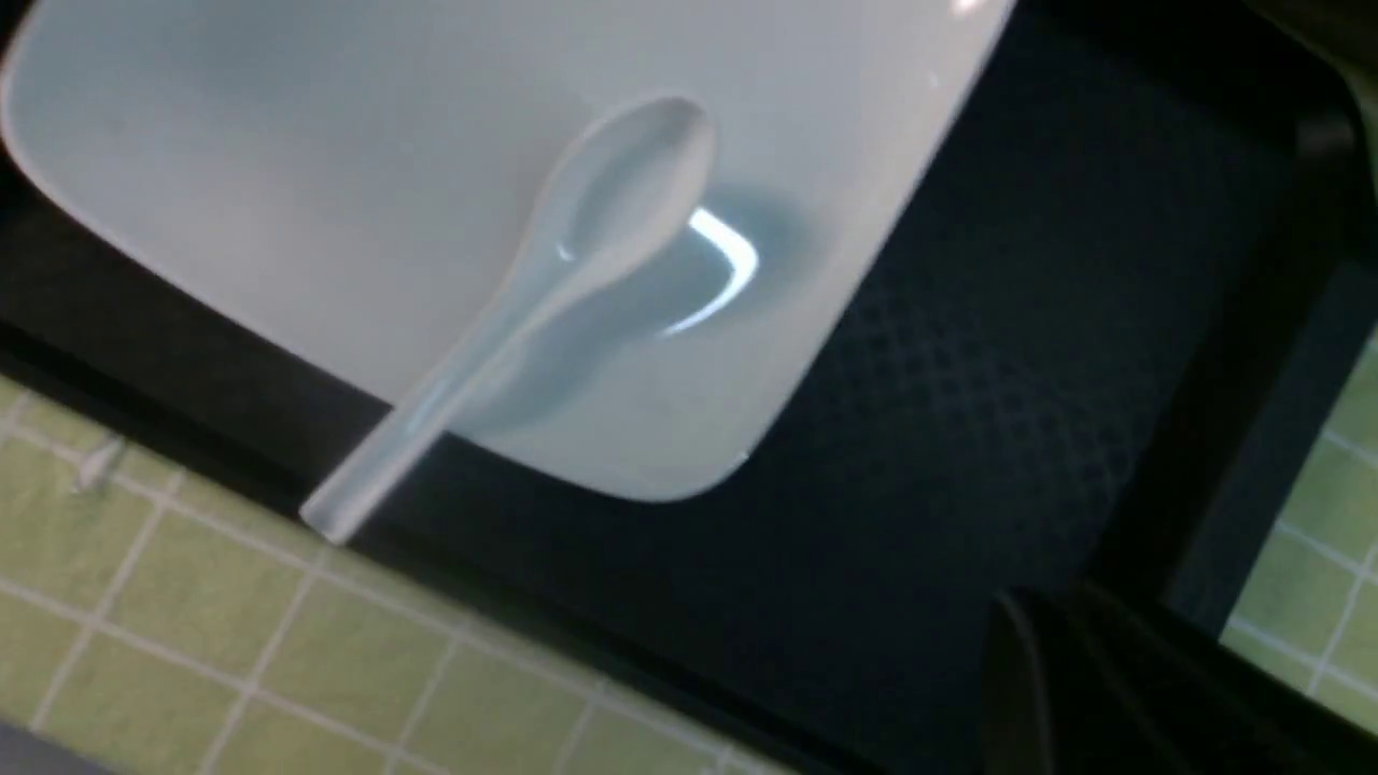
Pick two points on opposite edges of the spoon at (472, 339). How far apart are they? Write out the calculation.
Real span ~ 17.4 cm
Opposite edges: (301, 511), (703, 109)
Span in the image = sqrt((703 - 301)**2 + (511 - 109)**2) = 569 px
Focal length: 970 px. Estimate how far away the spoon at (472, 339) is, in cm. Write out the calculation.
Depth = focal length * real span / span in the image = 970 * 17.4 / 569 = 29.7 cm
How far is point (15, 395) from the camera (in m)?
0.29
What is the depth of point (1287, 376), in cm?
32.6
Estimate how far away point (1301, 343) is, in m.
0.33
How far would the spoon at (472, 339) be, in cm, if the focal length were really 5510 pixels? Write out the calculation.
Depth = focal length * real span / span in the image = 5510 * 17.4 / 569 = 168.5 cm
